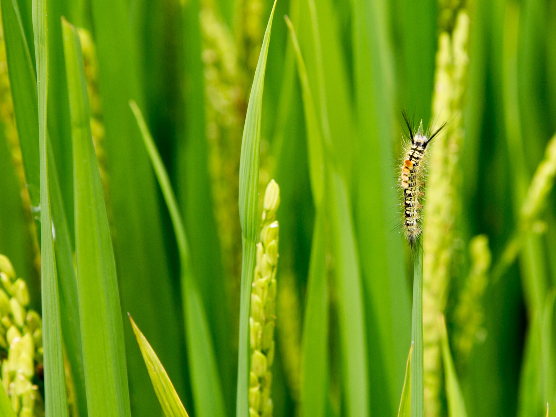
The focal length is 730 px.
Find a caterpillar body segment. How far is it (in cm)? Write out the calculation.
Location: (413, 178)
Opposite edges: (408, 243), (418, 123)
Span in the image = sqrt((418 - 408)**2 + (243 - 123)**2) = 120 px
Actual span ~ 2.8 cm
Distance from the camera = focal length * actual span / span in the image = 730 * 2.8 / 120 = 17.0 cm
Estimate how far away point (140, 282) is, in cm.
16.9
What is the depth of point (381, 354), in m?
0.16
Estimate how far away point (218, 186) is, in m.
0.18
